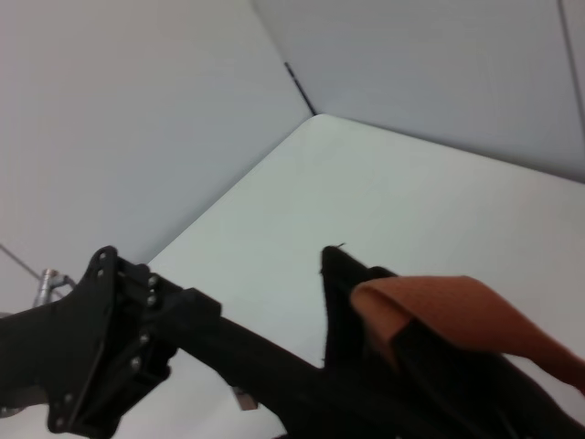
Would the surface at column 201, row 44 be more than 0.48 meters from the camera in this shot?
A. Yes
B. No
A
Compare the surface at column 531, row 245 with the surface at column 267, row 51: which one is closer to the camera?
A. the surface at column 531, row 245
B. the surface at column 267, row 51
A
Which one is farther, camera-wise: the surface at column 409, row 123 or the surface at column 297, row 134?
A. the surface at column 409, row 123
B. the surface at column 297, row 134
B
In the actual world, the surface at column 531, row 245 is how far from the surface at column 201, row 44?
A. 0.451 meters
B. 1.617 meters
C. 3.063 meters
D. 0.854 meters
A
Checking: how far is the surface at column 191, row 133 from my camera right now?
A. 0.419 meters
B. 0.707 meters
B
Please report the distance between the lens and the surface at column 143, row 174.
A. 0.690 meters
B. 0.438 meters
A
